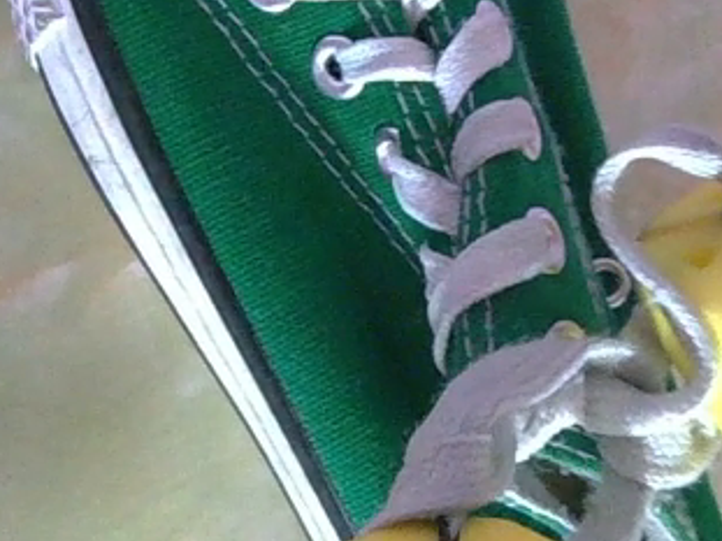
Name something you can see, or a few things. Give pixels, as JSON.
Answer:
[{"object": "lace", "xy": [486, 439]}]

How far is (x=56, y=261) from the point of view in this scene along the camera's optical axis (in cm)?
15.8

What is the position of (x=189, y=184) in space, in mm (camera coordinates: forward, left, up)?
(139, 25, 13)

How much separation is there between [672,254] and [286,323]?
0.057 metres

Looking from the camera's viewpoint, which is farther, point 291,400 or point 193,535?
point 193,535

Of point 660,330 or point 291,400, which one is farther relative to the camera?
point 291,400

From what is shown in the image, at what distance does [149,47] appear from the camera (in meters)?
0.138

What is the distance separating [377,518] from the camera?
0.093 m

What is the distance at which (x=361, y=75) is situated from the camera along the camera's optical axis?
0.136 meters

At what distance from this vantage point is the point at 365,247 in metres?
0.146

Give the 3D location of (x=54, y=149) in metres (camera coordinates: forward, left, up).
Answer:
(0.159, 0.052, 0.021)

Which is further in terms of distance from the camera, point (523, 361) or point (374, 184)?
point (374, 184)

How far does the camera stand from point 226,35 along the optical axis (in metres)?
0.142

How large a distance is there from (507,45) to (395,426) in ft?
0.197

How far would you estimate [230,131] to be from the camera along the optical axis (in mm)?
140

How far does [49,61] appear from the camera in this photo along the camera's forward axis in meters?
0.145

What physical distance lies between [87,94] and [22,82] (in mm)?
24
